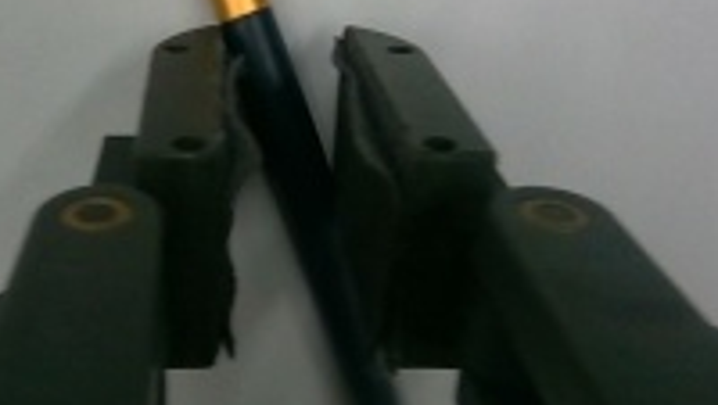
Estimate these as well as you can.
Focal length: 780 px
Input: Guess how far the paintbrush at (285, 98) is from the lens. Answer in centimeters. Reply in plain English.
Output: From where the picture was taken, the paintbrush at (285, 98) is about 9.7 cm away.
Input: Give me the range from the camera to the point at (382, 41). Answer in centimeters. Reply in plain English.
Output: The camera is separated from the point at (382, 41) by 10.2 cm.
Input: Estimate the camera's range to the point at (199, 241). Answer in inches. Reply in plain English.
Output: The camera is separated from the point at (199, 241) by 3.0 in.
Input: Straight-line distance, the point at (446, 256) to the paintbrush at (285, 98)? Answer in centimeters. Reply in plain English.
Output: A straight line from the point at (446, 256) to the paintbrush at (285, 98) would be 3.0 cm long.
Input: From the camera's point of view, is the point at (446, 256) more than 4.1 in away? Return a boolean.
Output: False
